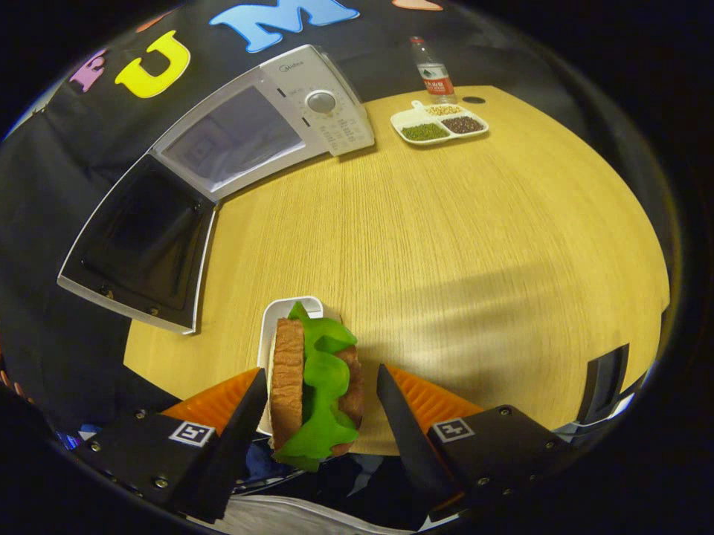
the depth at the microwave at (317, 104) (cm)? A rough figure will do. Write numbers in words. -> twenty-seven centimetres
Need the farther of the surface at (166, 281) and the wooden table at (473, 245) from the camera. -> the surface at (166, 281)
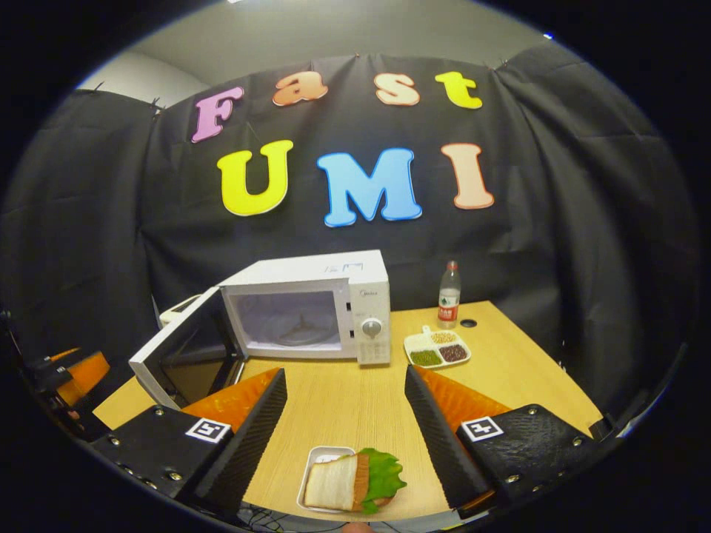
the depth at the microwave at (313, 277) (cm)? A rough figure will do. Write numbers in words. -> fifty-two centimetres
Need the farther of the surface at (355, 446) and the surface at (498, 279) from the camera. -> the surface at (498, 279)
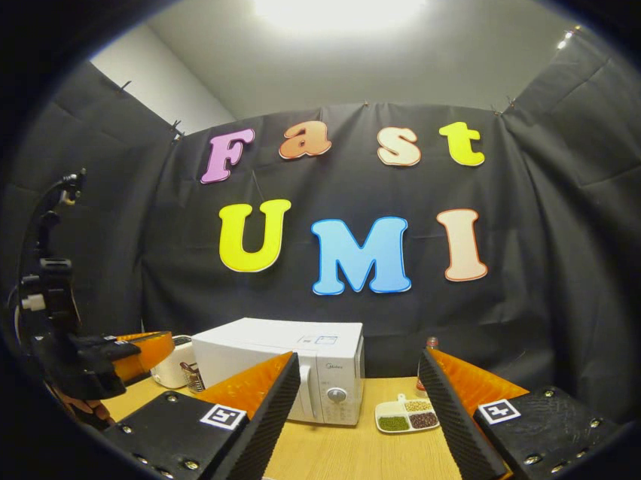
the depth at the surface at (232, 305) (cm)? A rough figure will do. Write numbers in words. -> eighty-eight centimetres
Need the farther of the food dish at (407, 415) and the surface at (185, 210) from the camera. -> the surface at (185, 210)
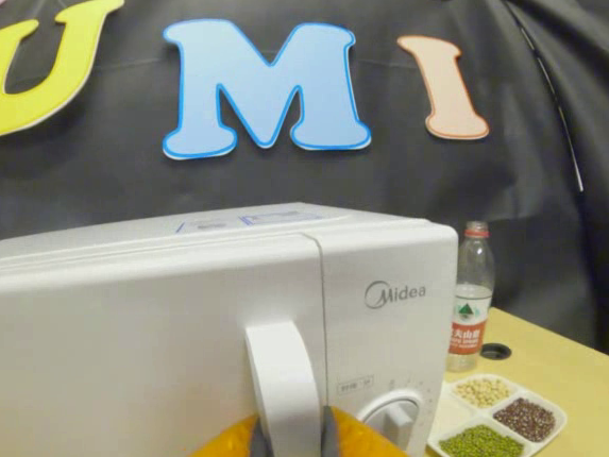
the depth at the microwave oven at (139, 351) (cm)? A rough figure will do. Write numbers in words. -> eleven centimetres
Need the farther of the surface at (184, 178) and the surface at (527, 249) from the camera. -> the surface at (527, 249)
